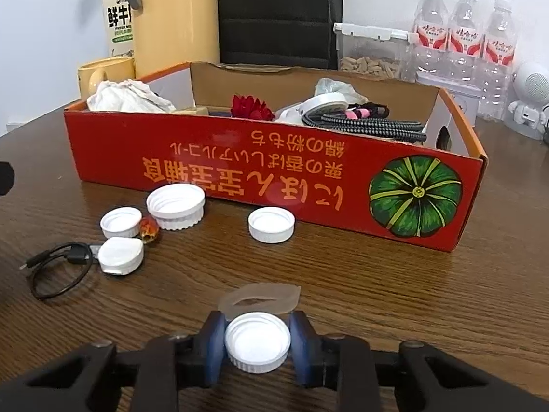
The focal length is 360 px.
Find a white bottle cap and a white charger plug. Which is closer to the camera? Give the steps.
White bottle cap: at (257, 342), depth ≈ 13.2 cm
White charger plug: at (120, 256), depth ≈ 20.3 cm
Depths: 13.2 < 20.3
Answer: white bottle cap
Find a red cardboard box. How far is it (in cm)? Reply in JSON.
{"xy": [271, 181], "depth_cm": 24.0}
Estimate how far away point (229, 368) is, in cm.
15.6
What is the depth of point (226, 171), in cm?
24.8
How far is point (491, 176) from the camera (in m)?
0.332
